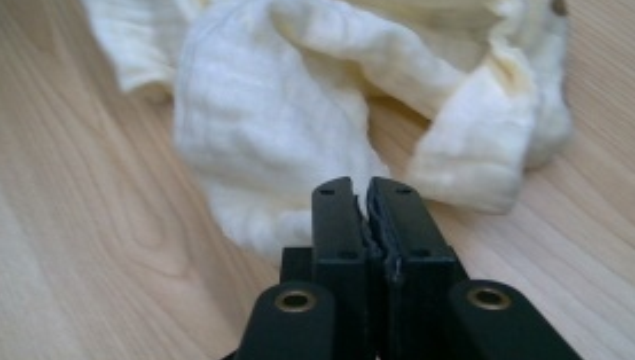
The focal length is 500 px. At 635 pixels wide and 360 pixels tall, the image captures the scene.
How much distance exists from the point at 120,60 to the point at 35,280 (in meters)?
0.082

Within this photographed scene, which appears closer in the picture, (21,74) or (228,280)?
(228,280)

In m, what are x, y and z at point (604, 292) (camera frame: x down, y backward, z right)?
(0.034, -0.149, 0.086)

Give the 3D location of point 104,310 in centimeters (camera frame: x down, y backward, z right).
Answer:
(4.0, -14.9, -6.4)

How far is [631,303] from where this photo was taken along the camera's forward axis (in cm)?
14.7

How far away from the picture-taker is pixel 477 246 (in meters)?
0.157

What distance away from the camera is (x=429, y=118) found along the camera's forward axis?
0.172m

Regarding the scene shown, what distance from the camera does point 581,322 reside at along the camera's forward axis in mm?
145

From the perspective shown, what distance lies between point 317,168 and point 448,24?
0.089m

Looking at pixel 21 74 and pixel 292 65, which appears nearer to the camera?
pixel 292 65

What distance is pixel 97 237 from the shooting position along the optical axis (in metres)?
0.161

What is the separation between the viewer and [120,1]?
7.46 inches

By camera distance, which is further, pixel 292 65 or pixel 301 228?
pixel 292 65

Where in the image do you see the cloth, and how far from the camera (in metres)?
[292,81], 0.134 metres

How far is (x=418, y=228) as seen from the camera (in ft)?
0.276

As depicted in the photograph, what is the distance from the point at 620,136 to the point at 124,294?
0.175 meters

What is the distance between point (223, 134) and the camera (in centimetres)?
11.7

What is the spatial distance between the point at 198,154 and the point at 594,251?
0.407 feet
